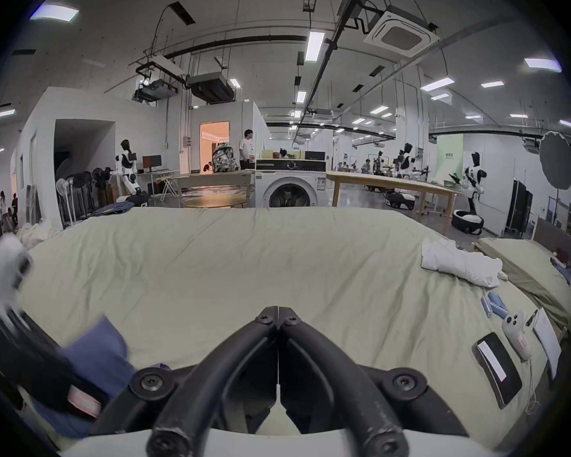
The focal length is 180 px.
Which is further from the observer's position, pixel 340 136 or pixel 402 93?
pixel 340 136

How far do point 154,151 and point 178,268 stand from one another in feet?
20.942

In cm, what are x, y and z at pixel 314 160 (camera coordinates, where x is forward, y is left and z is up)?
(141.2, -24.1, 55.0)

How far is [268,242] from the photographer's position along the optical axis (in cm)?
55.6

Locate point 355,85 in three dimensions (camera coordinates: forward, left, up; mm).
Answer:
(6626, -3431, 6842)

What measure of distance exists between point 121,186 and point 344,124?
8649mm

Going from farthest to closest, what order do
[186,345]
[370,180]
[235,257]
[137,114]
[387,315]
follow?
[137,114]
[370,180]
[235,257]
[387,315]
[186,345]

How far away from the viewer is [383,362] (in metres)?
0.192

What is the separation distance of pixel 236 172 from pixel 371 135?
23.673 feet

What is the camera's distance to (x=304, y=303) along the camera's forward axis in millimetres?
325

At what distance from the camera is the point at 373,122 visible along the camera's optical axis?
651.9 centimetres

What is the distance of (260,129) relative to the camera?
675.9 cm

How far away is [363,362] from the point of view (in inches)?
7.89

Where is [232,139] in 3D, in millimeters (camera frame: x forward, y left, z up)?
(5705, 1834, 3092)

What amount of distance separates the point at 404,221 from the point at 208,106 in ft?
23.212

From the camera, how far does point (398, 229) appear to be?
2.298 feet

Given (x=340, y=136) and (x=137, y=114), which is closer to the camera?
(x=137, y=114)

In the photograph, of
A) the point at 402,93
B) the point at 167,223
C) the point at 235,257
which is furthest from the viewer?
the point at 402,93

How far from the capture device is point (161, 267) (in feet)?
1.284

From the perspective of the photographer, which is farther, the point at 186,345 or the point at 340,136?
the point at 340,136

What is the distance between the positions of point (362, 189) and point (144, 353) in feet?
23.938

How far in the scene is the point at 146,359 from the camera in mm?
171

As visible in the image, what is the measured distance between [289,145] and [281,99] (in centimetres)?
229.2
